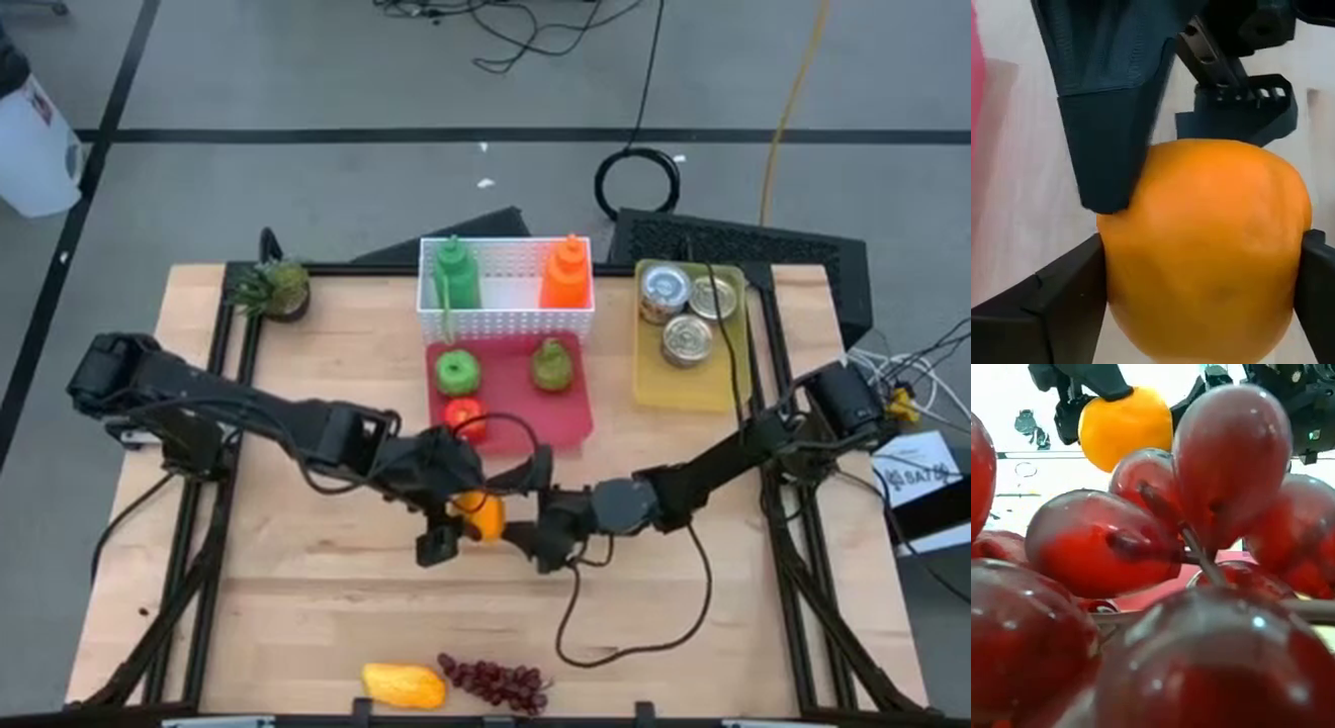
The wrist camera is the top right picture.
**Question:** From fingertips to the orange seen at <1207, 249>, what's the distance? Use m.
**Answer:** About 0.025 m.

